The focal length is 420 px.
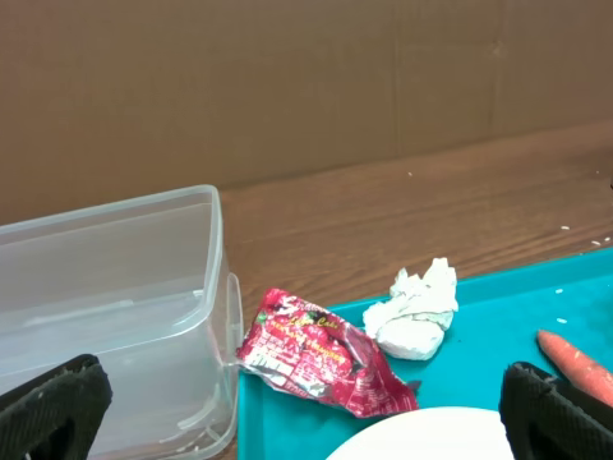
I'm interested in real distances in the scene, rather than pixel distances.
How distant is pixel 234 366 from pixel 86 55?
455mm

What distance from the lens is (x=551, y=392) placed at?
0.078 meters

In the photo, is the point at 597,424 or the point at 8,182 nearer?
the point at 597,424

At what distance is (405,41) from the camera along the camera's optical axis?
550 millimetres

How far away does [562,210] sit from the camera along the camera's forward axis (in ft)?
1.438

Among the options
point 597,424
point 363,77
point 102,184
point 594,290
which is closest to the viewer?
point 597,424

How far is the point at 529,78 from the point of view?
59.2 centimetres

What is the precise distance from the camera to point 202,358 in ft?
0.795

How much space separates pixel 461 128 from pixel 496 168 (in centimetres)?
10.2

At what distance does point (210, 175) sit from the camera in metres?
0.616

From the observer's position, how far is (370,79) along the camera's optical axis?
570mm

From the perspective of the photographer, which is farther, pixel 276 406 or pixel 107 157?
pixel 107 157

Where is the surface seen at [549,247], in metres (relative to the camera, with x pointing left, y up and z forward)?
(-0.229, -0.016, 0.388)

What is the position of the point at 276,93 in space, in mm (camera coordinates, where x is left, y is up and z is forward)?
(41, 186, 568)

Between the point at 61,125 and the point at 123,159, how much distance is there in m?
0.088

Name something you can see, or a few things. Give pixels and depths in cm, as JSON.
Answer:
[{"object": "tissue", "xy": [414, 313], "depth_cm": 29.1}, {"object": "red wrapper", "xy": [323, 364], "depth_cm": 28.0}]

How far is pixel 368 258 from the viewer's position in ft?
1.369

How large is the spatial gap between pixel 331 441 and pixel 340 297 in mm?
141
